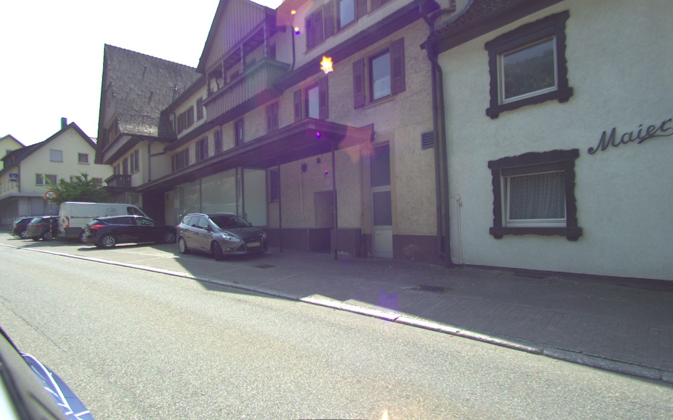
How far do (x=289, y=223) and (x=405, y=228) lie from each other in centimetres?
568

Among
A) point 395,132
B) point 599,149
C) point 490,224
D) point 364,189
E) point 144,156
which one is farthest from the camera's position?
point 144,156

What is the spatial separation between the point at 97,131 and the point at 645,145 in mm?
37055

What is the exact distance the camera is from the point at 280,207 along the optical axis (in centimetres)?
1446

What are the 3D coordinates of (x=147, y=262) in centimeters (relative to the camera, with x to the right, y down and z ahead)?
(-580, 166, 1104)

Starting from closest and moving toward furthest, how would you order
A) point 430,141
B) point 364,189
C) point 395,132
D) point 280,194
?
point 430,141 → point 395,132 → point 364,189 → point 280,194

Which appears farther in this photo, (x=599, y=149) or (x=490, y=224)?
(x=490, y=224)

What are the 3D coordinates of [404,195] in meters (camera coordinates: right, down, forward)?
(2.02, -0.37, 9.69)

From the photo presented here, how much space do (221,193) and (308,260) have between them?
9969 mm

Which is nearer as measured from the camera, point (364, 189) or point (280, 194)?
point (364, 189)

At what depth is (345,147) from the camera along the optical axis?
1146cm

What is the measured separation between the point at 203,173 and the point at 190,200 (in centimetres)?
654

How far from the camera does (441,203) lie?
8.76 m

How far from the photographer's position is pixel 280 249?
13579mm

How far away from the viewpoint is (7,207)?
42042 millimetres

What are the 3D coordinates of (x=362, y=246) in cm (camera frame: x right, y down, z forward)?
(96, 113, 1083)

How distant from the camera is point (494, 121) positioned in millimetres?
7838

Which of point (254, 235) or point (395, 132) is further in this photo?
point (254, 235)

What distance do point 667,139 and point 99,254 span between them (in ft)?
55.2

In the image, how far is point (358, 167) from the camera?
1102 centimetres

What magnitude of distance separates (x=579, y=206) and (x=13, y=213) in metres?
52.6

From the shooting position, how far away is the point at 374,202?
10814 mm

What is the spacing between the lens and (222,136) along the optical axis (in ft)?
61.5
